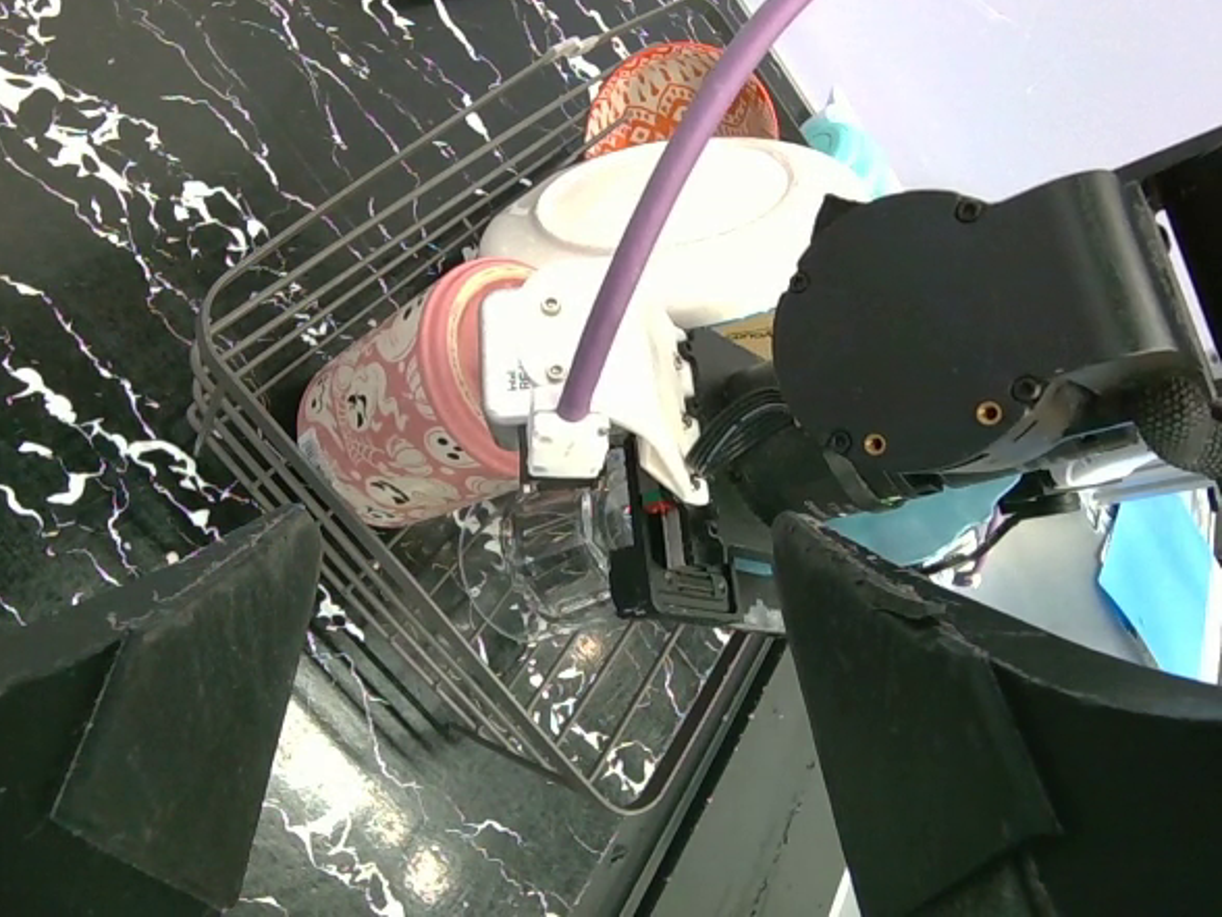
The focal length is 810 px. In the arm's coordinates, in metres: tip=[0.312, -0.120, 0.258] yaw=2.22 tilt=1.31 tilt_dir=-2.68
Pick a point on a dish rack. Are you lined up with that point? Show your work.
Dish rack: pixel (605, 710)
Spot straight below the gripper: (214, 653)
Gap right in the image ≈ 0.211 m
Gap up in the image ≈ -0.013 m
Image right, in the arm's axes = (cos(yaw), sin(yaw)) = (cos(2.22), sin(2.22)) = (-0.605, 0.797)
Image up, in the arm's axes = (-sin(yaw), cos(yaw)) = (-0.797, -0.605)
Move = gap right × image right + gap up × image up = 0.211 × (-0.605, 0.797) + (-0.013) × (-0.797, -0.605) = (-0.117, 0.176) m
Target = tip + move = (0.312, -0.120) + (-0.117, 0.176) = (0.195, 0.056) m
Length of the move = √((-0.117)² + 0.176²) = 0.211 m
Lined up (within 0.02 m)? 0.211 ≥ 0.02, so no
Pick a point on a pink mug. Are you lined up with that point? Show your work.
Pink mug: pixel (393, 429)
Spot straight below the gripper: (214, 653)
Gap right in the image ≈ 0.028 m
Gap up in the image ≈ 0.074 m
Image right, in the arm's axes = (cos(yaw), sin(yaw)) = (cos(2.22), sin(2.22)) = (-0.605, 0.797)
Image up, in the arm's axes = (-sin(yaw), cos(yaw)) = (-0.797, -0.605)
Move = gap right × image right + gap up × image up = 0.028 × (-0.605, 0.797) + 0.074 × (-0.797, -0.605) = (-0.076, -0.022) m
Target = tip + move = (0.312, -0.120) + (-0.076, -0.022) = (0.236, -0.142) m
Length of the move = √((-0.076)² + (-0.022)²) = 0.079 m
Lined up (within 0.02 m)? 0.079 ≥ 0.02, so no
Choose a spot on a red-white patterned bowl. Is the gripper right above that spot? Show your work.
Red-white patterned bowl: pixel (651, 86)
Spot straight below the gripper: (214, 653)
Gap right in the image ≈ 0.185 m
Gap up in the image ≈ 0.350 m
Image right, in the arm's axes = (cos(yaw), sin(yaw)) = (cos(2.22), sin(2.22)) = (-0.605, 0.797)
Image up, in the arm's axes = (-sin(yaw), cos(yaw)) = (-0.797, -0.605)
Move = gap right × image right + gap up × image up = 0.185 × (-0.605, 0.797) + 0.350 × (-0.797, -0.605) = (-0.391, -0.064) m
Target = tip + move = (0.312, -0.120) + (-0.391, -0.064) = (-0.079, -0.184) m
Length of the move = √((-0.391)² + (-0.064)²) = 0.396 m
Lined up (within 0.02 m)? 0.396 ≥ 0.02, so no
